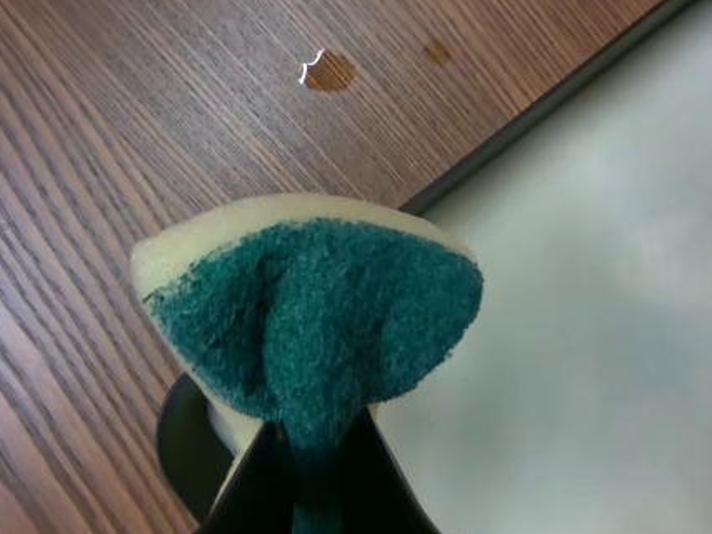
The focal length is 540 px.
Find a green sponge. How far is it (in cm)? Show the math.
Location: (312, 317)
Edges: (247, 413), (475, 268)
Span in the image = √((475 - 247)² + (413 - 268)²) = 270 px
True span ≈ 4.3 cm
Depth = focal length · true span / span in the image = 540 · 4.3 / 270 = 8.6 cm
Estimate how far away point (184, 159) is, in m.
0.204
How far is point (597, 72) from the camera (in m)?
0.201
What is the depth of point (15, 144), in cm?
20.4
